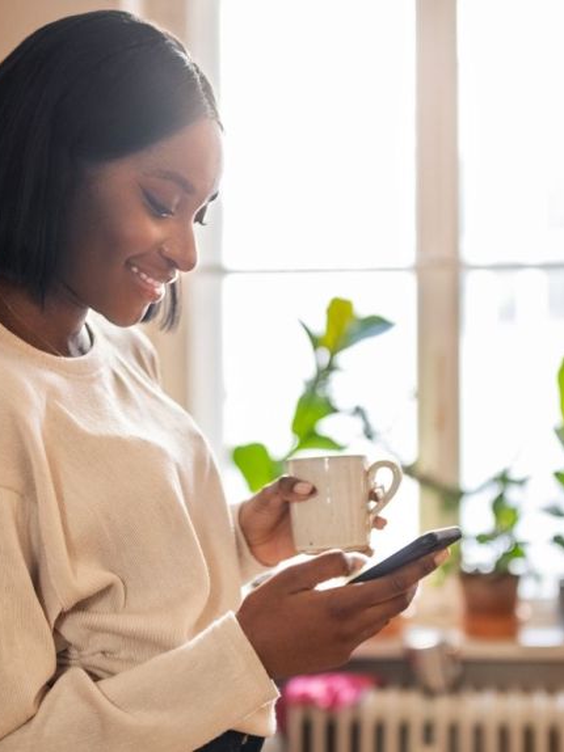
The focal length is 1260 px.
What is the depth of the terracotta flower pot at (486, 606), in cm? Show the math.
Endpoints: (489, 572), (489, 641)
Actual size ≈ 15.0 cm
Apparent size = 641 - 572 = 69 px
Depth = focal length * actual size / apparent size = 1260 * 15.0 / 69 = 273.9 cm
